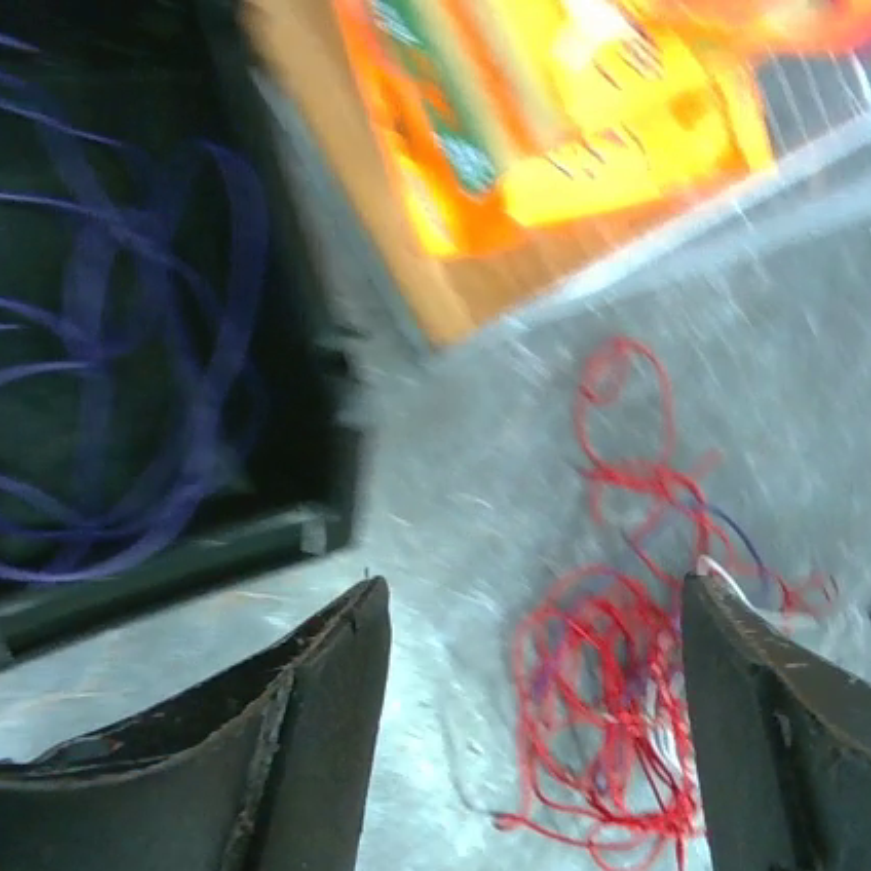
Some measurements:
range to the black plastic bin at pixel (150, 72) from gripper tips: 22.5 centimeters.
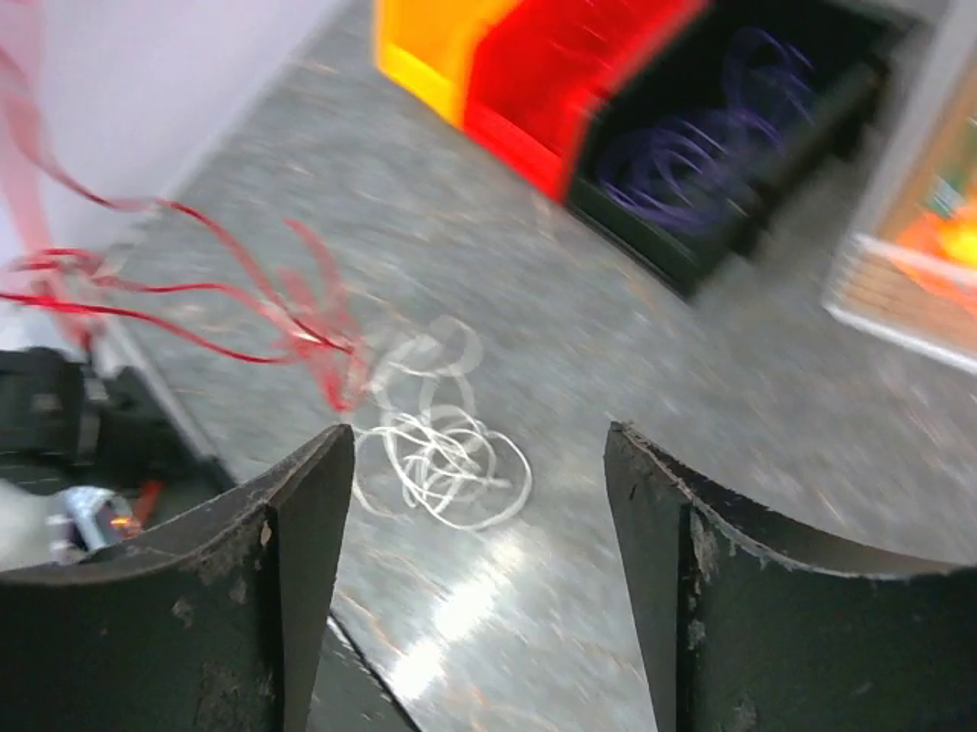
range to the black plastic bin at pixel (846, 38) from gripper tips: 35.2 centimeters.
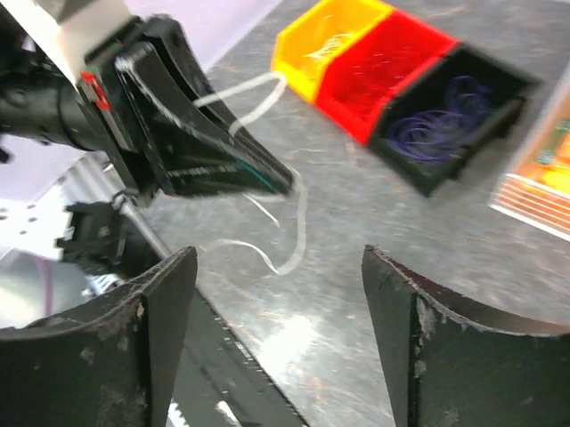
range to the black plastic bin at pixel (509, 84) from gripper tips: 43.5 centimeters.
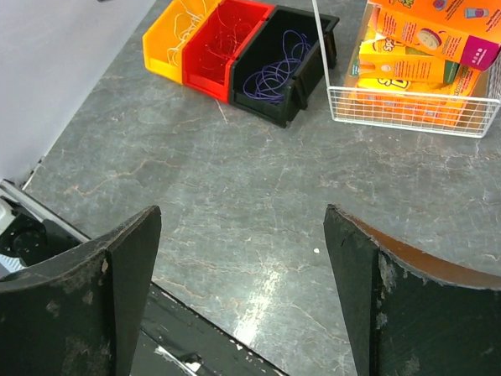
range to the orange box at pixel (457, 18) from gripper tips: 35.4 centimeters.
